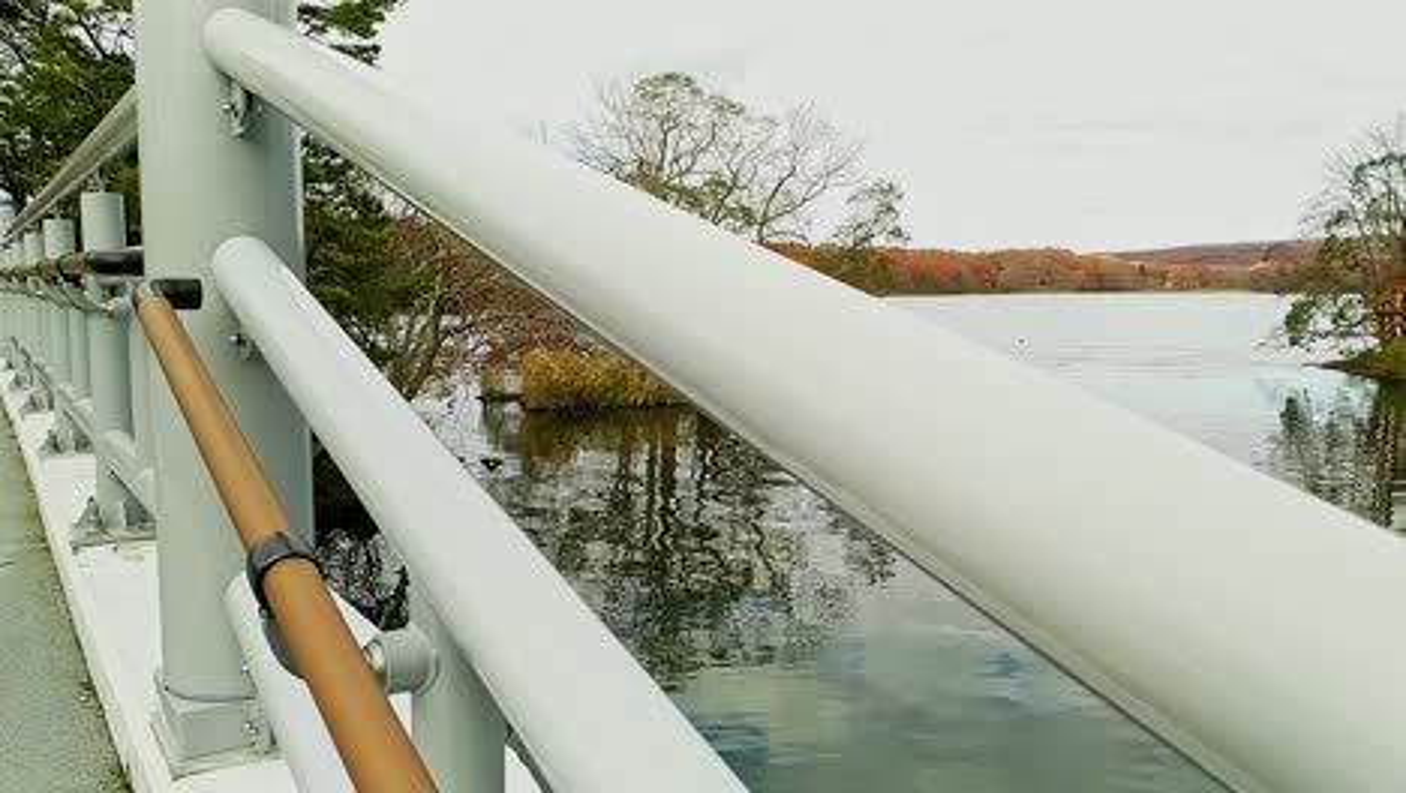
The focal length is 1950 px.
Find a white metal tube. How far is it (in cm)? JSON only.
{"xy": [106, 355], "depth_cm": 480.1}
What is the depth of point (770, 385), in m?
3.404
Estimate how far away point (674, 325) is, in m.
3.429
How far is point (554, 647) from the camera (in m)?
3.481
